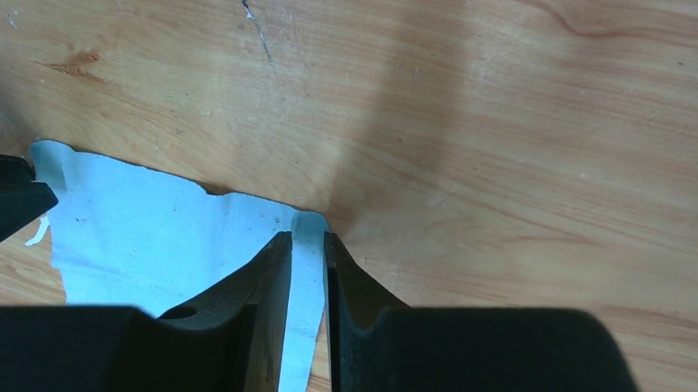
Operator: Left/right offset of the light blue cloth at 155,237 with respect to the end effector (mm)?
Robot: 70 mm to the left
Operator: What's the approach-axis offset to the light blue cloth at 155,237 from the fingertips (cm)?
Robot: ~1.5 cm
